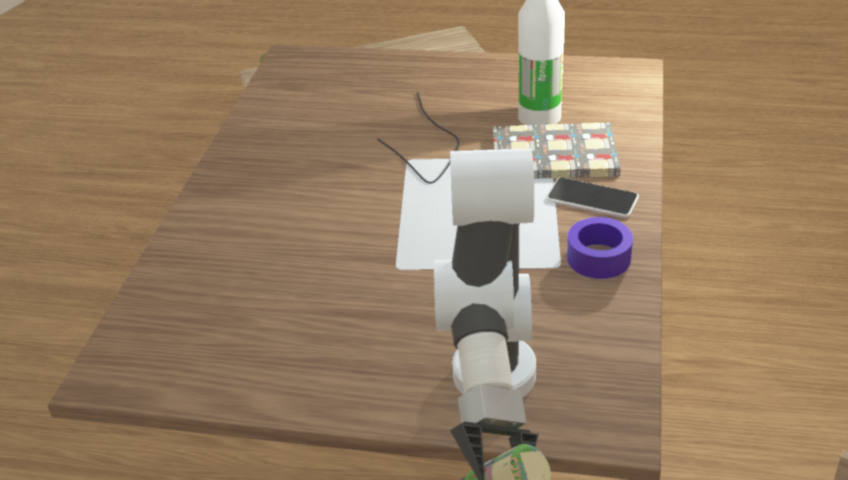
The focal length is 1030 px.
Need the closer of the spot at pixel column 519, row 348 and the book at column 564, row 148 to the camera.
The spot at pixel column 519, row 348.
Need the closer of the spot at pixel column 627, row 236 and the spot at pixel column 15, row 448 to the camera.
The spot at pixel column 627, row 236.
Need the closer of the spot at pixel column 609, row 274 and the spot at pixel column 571, row 65 to the camera.
The spot at pixel column 609, row 274.
